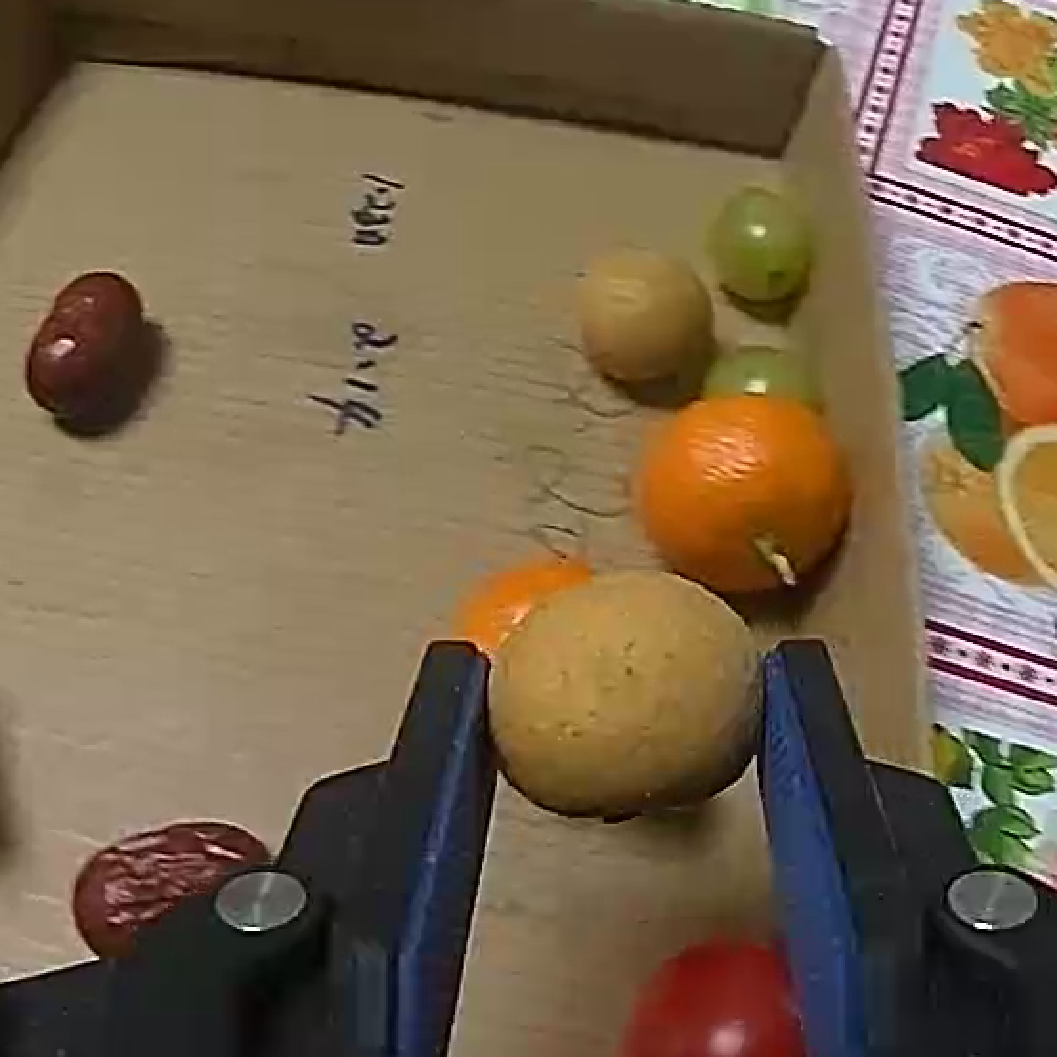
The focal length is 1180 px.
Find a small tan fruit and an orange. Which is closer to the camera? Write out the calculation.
Small tan fruit: at (622, 692), depth ~ 10.7 cm
Orange: at (738, 486), depth ~ 19.4 cm
Depths: 10.7 < 19.4
Closer: small tan fruit
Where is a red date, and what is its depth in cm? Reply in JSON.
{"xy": [144, 874], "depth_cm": 14.9}
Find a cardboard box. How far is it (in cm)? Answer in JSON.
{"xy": [356, 174], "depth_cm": 26.6}
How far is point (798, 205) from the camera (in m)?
0.272
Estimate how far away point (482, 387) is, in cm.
23.4
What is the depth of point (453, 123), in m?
0.282
